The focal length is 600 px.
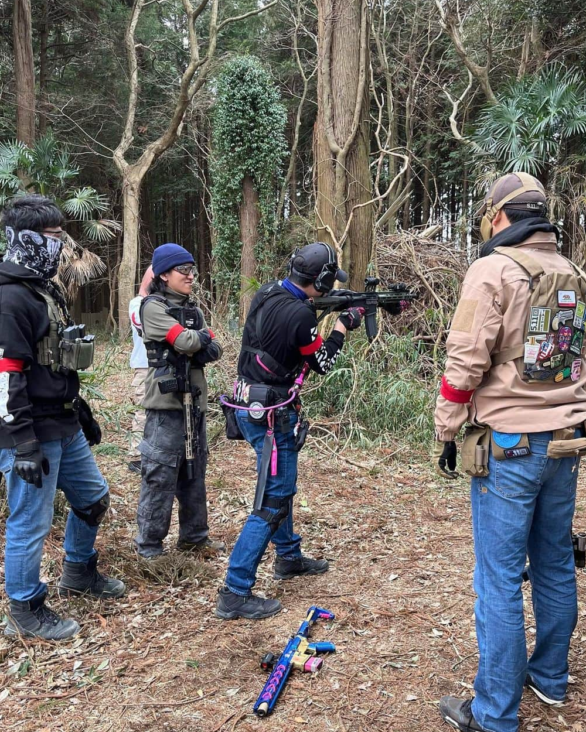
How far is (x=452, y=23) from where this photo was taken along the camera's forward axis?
37.5 feet

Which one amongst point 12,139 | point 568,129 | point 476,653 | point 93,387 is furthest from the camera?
point 12,139

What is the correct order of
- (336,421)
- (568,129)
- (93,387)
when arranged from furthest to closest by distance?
(568,129)
(336,421)
(93,387)

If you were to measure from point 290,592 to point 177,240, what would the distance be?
886 inches

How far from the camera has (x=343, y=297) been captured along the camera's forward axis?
3924 millimetres

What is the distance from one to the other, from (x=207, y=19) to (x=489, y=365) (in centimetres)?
2218

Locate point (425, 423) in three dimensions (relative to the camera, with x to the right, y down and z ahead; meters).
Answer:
(1.44, 0.62, 6.47)

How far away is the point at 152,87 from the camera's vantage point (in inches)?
781

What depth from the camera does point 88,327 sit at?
20.3 m

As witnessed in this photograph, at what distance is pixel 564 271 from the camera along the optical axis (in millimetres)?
2196

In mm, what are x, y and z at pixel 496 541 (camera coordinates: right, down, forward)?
(747, 644, 2186)

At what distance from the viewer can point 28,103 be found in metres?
13.2

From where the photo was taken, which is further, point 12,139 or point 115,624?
point 12,139

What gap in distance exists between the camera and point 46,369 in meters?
2.99

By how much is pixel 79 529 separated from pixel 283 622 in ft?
4.16

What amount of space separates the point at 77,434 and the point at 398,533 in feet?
8.34

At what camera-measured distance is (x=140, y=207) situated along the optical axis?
2317 cm

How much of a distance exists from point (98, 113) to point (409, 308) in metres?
14.9

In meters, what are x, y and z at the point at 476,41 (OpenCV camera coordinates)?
(4.16, -7.38, 13.66)

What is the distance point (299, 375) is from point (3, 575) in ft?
7.43

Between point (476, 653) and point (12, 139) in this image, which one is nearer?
point (476, 653)

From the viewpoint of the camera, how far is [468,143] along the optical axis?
1113 centimetres

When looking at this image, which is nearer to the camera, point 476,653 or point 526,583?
point 476,653
